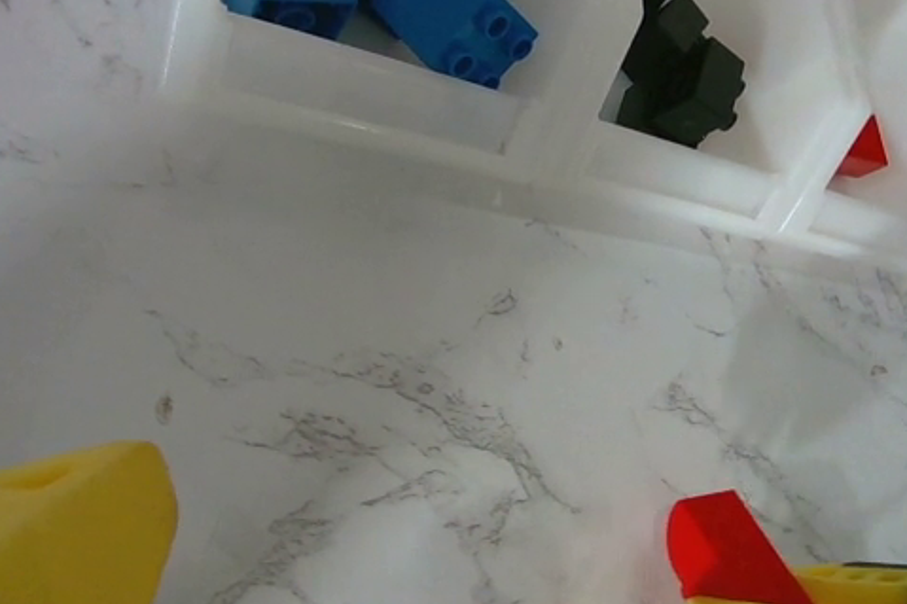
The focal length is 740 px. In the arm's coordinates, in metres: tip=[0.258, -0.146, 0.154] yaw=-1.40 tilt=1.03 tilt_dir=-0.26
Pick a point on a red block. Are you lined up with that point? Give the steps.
Red block: at (728, 544)
Going straight down, the gripper lands at: (254, 512)
Error right in the image ≈ 0.146 m
Error up in the image ≈ -0.007 m
Image right, in the arm's axes = (cos(yaw), sin(yaw)) = (cos(-1.40), sin(-1.40)) = (0.170, -0.985)
Image up, in the arm's axes = (-sin(yaw), cos(yaw)) = (0.985, 0.170)
Move = error right × image right + error up × image up = 0.146 × (0.170, -0.985) + (-0.007) × (0.985, 0.170) = (0.018, -0.145) m
Target = tip + move = (0.258, -0.146) + (0.018, -0.145) = (0.276, -0.291) m
Distance to move = √(0.018² + (-0.145)²) = 0.146 m
Lined up (within 0.02 m)? 0.146 ≥ 0.02, so no
